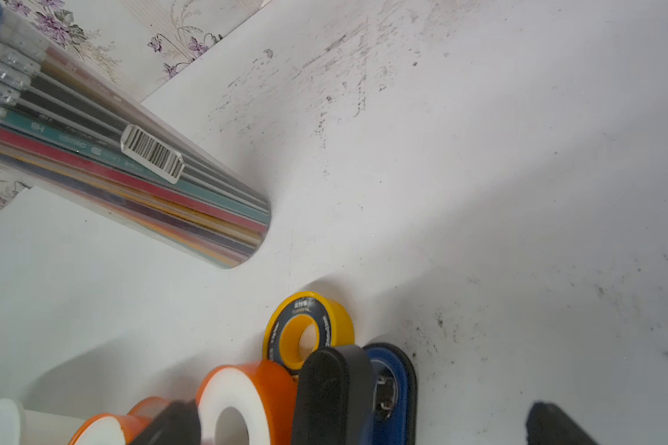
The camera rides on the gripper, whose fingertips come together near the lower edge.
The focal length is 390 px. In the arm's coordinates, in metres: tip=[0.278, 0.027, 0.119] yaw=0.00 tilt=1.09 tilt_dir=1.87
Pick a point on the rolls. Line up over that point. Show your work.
Rolls: pixel (249, 397)
Where the gripper would land: (478, 440)
Offset right in the picture ≈ -0.106 m
Offset up in the picture ≈ 0.018 m
Picture right, in the arm's axes = (cos(yaw), sin(yaw)) = (cos(0.00), sin(0.00)) = (1.000, 0.000)
Picture up, in the arm's axes = (-sin(yaw), cos(yaw)) = (0.000, 1.000)
Move = offset right × picture right + offset up × picture up = -0.106 × (1.000, 0.000) + 0.018 × (0.000, 1.000) = (-0.106, 0.018) m
Goal = tip + move = (0.278, 0.027) + (-0.106, 0.018) = (0.172, 0.045) m
Distance to move = √((-0.106)² + 0.018²) = 0.108 m
Already lined up (within 0.02 m)? 0.108 ≥ 0.02, so no
